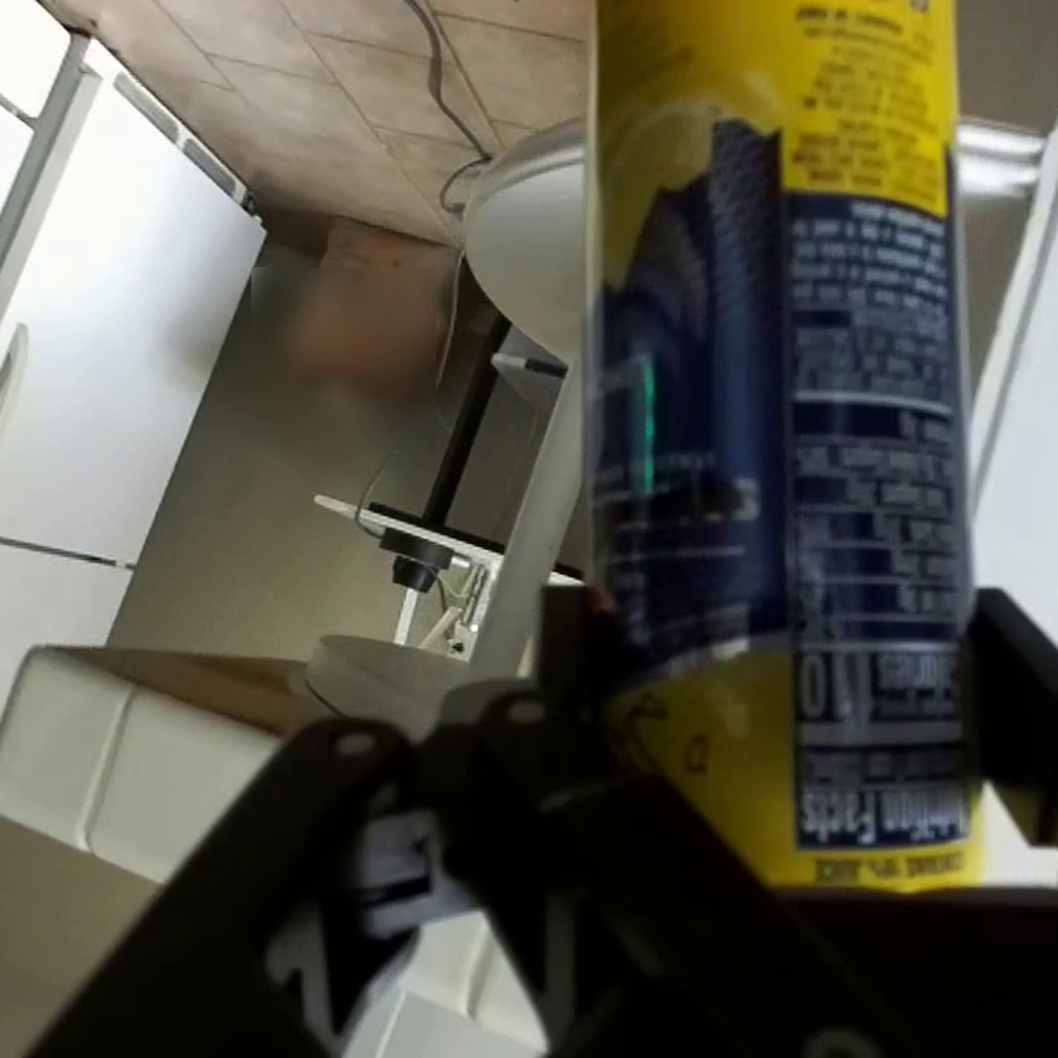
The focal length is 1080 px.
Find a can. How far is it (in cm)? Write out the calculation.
Position in the image: (775, 276)
Opposite edges: (590, 450), (964, 438)
Apparent size = √((964 − 590)² + (450 − 438)²) = 374 px
Real size ≈ 5.1 cm
Distance from the camera = focal length × real size ÷ apparent size = 1080 × 5.1 ÷ 374 = 14.7 cm
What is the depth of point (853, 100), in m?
0.143
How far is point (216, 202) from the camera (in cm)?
265.0
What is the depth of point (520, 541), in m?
0.667
